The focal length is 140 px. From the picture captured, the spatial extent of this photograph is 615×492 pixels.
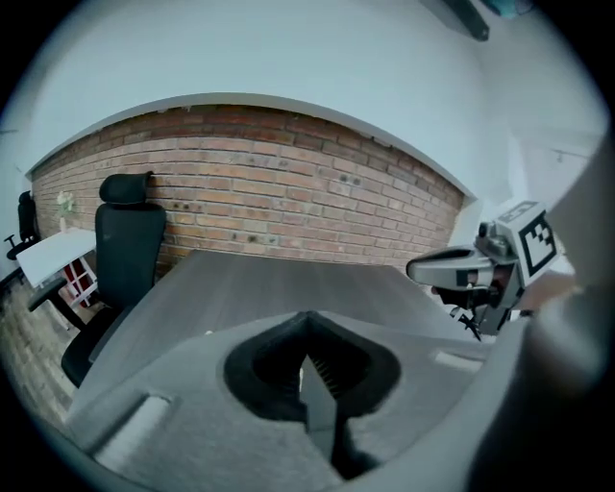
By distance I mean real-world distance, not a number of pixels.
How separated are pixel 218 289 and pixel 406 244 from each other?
107.4 cm

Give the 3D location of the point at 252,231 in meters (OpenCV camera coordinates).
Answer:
(-0.261, -0.055, 0.663)

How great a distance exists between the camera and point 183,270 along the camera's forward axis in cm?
46.7

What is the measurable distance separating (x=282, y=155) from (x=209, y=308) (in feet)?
2.083

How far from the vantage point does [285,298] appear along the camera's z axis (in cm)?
47.6

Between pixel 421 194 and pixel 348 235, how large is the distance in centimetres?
56.6

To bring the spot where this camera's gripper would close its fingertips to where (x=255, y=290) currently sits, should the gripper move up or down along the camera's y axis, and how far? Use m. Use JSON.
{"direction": "down", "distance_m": 0.115}

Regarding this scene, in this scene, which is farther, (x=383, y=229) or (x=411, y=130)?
(x=383, y=229)

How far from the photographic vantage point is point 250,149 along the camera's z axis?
53.4cm

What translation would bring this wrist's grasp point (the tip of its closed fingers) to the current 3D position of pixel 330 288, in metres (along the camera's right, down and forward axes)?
(0.085, 0.135, 0.463)

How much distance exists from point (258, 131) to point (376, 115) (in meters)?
0.491

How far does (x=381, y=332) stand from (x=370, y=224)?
2.558 feet

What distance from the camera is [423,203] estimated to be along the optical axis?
2.551 ft

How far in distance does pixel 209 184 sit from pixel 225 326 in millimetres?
575

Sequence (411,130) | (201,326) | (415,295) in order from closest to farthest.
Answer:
(201,326)
(411,130)
(415,295)

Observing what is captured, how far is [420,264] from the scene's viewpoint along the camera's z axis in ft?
0.486

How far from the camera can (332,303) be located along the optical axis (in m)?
0.496

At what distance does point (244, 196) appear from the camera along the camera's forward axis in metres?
0.602

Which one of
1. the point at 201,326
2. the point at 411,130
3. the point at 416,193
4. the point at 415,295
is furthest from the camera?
the point at 416,193

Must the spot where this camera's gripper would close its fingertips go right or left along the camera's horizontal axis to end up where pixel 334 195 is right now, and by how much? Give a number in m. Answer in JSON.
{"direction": "right", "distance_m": 0.124}

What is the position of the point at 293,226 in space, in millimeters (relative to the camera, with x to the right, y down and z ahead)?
(-66, -79, 691)

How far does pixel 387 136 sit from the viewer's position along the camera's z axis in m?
0.507

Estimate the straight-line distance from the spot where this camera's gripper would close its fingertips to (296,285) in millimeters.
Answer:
462

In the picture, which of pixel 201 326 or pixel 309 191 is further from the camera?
pixel 309 191

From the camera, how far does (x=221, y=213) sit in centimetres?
60.8

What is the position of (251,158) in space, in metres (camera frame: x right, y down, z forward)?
(-0.239, -0.363, 0.549)
